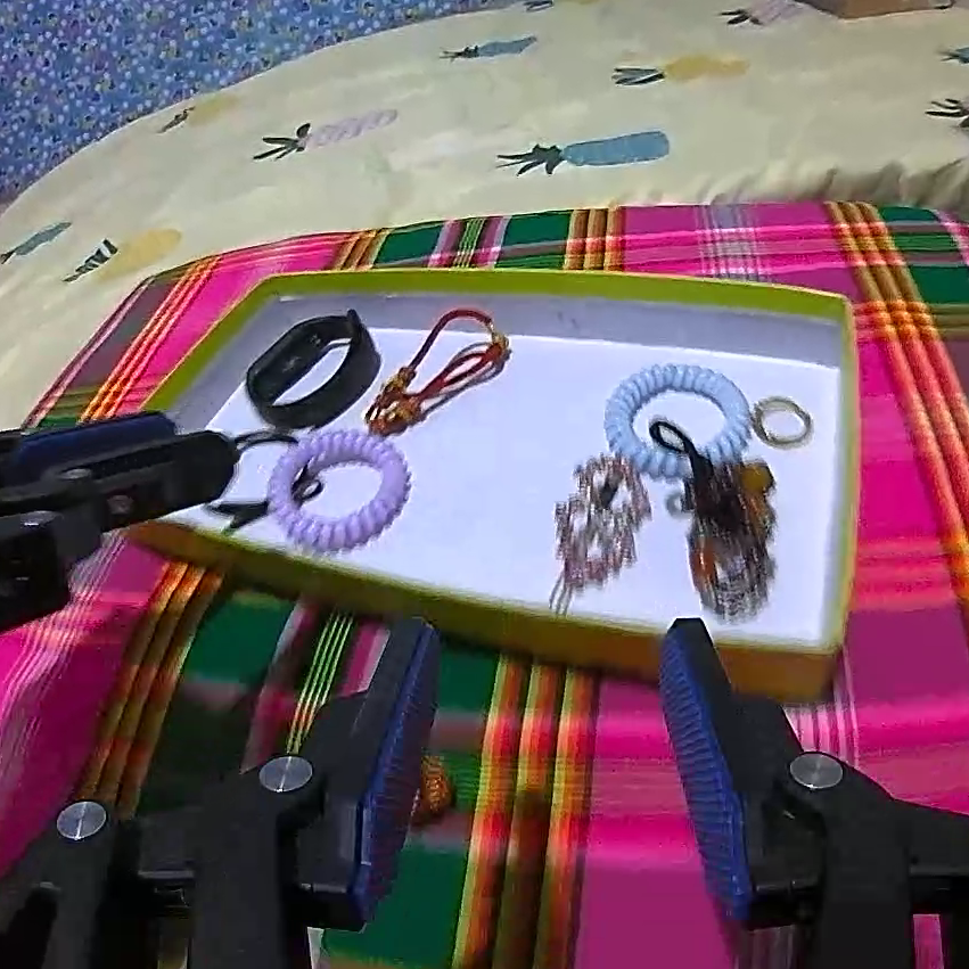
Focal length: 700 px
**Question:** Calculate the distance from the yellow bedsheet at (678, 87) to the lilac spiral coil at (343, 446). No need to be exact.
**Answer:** ~71cm

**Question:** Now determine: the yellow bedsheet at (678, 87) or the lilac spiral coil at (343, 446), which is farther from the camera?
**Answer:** the yellow bedsheet

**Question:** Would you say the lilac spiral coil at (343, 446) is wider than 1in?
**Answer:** yes

